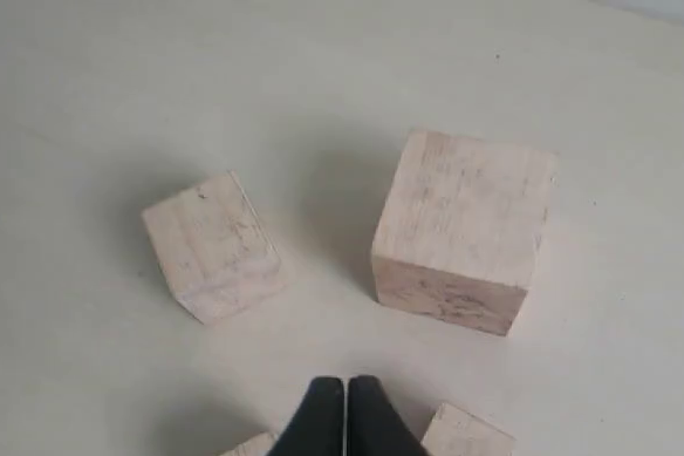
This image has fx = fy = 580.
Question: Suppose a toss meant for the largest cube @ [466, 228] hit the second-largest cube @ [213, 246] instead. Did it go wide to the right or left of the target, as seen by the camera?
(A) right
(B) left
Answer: (B)

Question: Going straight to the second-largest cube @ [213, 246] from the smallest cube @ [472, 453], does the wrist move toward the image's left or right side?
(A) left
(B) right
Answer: (A)

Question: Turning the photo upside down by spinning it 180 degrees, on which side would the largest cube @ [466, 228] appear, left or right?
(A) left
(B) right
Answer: (A)

